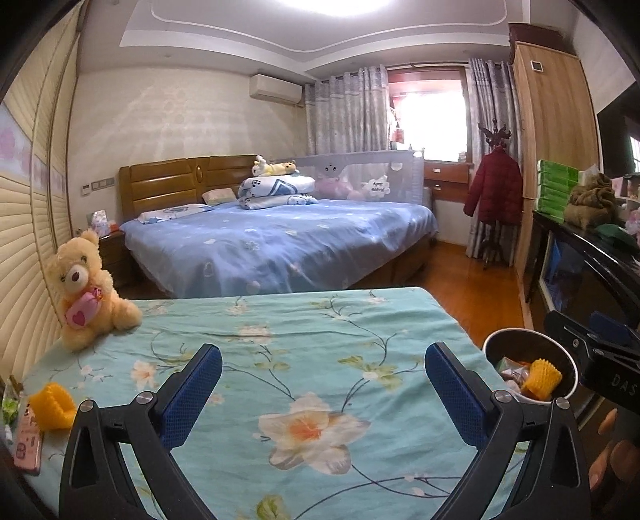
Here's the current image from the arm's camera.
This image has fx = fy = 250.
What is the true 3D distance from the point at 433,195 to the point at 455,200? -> 24.4 centimetres
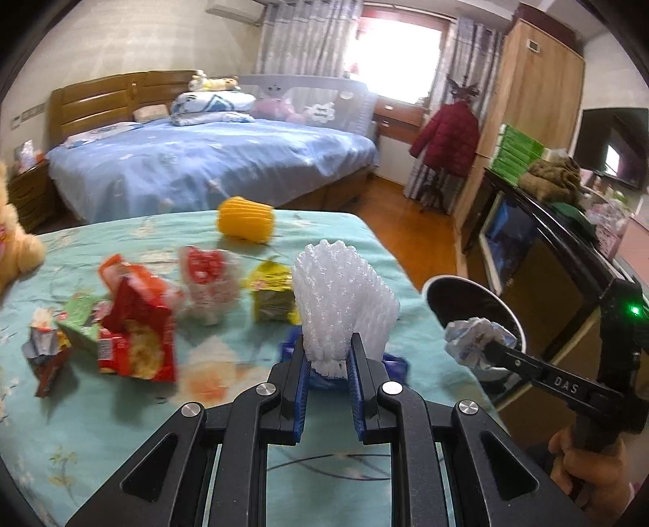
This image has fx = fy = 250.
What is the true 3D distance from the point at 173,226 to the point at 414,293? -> 38.1 centimetres
